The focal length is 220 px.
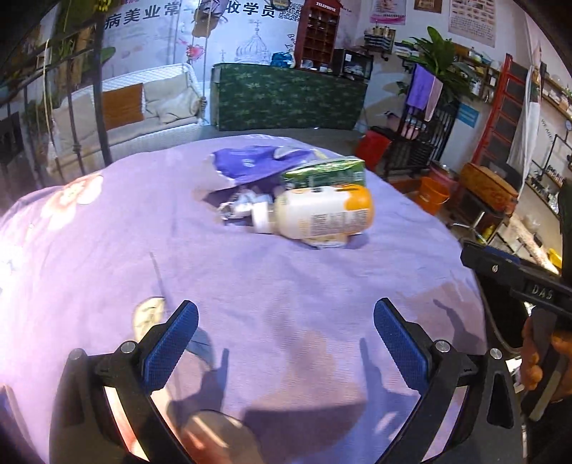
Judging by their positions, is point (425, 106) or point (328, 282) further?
point (425, 106)

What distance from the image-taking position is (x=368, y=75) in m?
2.171

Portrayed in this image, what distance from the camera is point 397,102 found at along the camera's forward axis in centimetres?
198.3

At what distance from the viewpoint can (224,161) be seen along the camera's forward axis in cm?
27.1

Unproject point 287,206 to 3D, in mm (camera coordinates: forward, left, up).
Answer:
(243, -1, 37)

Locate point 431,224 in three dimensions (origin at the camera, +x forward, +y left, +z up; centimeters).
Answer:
(30.3, -23.6, 2.5)

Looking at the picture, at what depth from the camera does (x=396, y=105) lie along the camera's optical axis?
201.1 centimetres

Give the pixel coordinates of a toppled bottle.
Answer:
(315, 216)

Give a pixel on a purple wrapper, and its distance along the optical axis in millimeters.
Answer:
[250, 164], 309 millimeters

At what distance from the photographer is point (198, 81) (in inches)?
69.33

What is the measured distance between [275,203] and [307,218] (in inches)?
1.74

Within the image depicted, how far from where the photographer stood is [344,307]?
189 millimetres

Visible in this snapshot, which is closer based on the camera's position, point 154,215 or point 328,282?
point 328,282

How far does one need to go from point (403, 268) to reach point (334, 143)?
2.090m

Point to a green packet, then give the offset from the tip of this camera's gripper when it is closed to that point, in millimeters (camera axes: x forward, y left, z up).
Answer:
(324,173), offset (156, -51, 125)

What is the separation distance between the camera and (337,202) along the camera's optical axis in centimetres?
23.5

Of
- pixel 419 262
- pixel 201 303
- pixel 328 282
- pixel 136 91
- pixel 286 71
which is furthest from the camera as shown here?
pixel 286 71

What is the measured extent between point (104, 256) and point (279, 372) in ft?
0.736

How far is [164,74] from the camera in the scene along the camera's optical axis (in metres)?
1.089

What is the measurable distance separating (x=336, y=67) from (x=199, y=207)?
2883 mm
